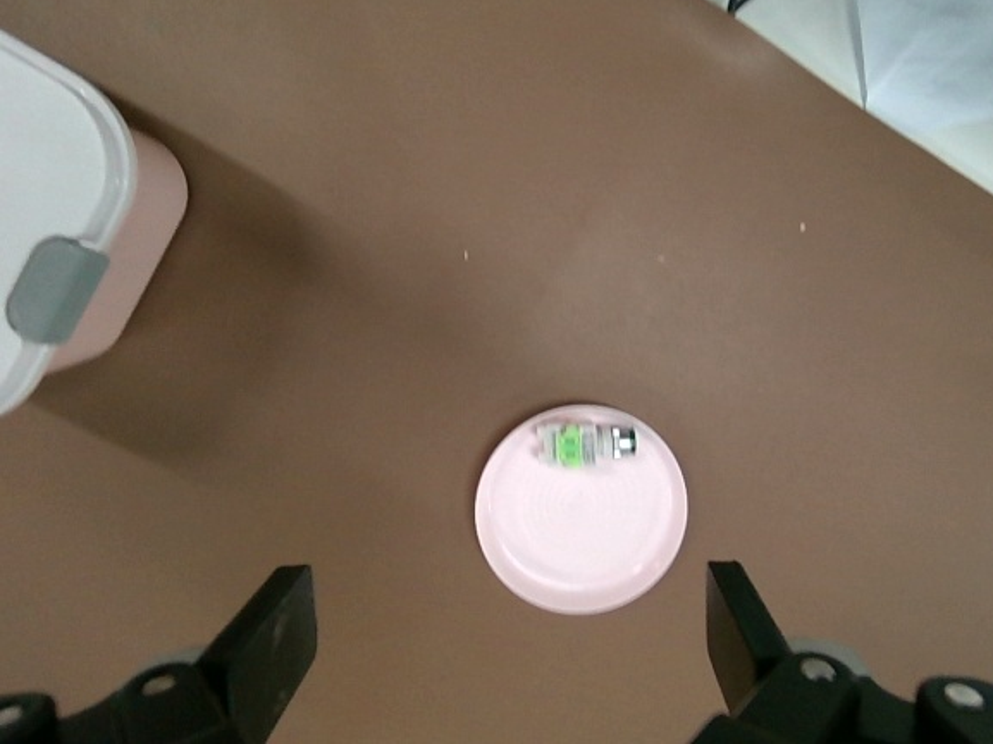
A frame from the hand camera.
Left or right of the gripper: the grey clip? Looks like left.
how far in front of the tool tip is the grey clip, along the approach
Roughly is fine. The grey clip: 24 centimetres.
